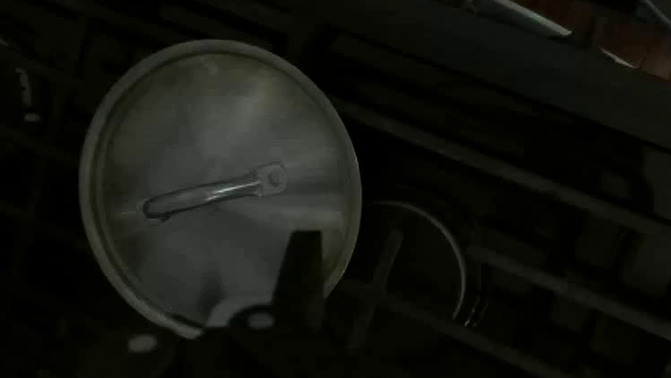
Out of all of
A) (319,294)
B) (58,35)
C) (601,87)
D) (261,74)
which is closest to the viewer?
(319,294)

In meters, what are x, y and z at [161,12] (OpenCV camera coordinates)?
(-0.119, -0.122, 0.461)

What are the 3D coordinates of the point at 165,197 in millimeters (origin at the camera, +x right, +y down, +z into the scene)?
(-96, 5, 381)

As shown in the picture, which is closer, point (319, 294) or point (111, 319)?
point (319, 294)

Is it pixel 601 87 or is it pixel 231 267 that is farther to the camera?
pixel 231 267

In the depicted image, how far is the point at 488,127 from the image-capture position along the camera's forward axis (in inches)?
16.46

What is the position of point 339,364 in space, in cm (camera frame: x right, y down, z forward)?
(0.1, 2.6, 9.7)

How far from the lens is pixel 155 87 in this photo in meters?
0.420

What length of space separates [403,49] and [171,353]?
0.310m

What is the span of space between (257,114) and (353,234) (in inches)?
3.75

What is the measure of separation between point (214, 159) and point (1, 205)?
17.8cm

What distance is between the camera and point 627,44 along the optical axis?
112.3 cm

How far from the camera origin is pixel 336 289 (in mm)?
407

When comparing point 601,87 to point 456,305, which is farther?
point 456,305

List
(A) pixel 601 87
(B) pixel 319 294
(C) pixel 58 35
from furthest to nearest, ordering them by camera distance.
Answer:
1. (C) pixel 58 35
2. (A) pixel 601 87
3. (B) pixel 319 294

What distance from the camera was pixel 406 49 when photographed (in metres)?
0.391

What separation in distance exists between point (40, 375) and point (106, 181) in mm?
173

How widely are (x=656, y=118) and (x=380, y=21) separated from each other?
0.166 m

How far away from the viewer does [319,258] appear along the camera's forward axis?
14.6 centimetres

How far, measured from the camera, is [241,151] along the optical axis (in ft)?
1.359

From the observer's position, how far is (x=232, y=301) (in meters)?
0.427

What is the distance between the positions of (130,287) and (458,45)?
0.255m

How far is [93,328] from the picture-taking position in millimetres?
490
